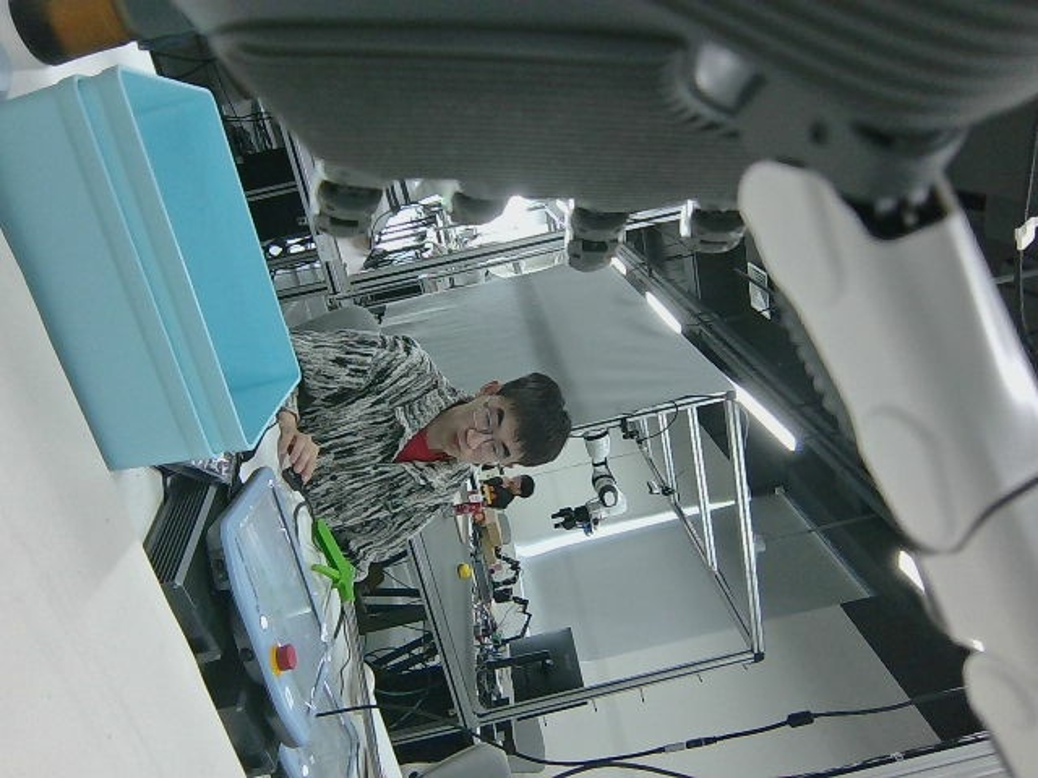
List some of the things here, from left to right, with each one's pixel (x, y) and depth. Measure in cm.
light blue plastic bin: [125, 219], 58.3 cm
red emergency stop button: [284, 657], 85.5 cm
green clamp: [339, 571], 135.6 cm

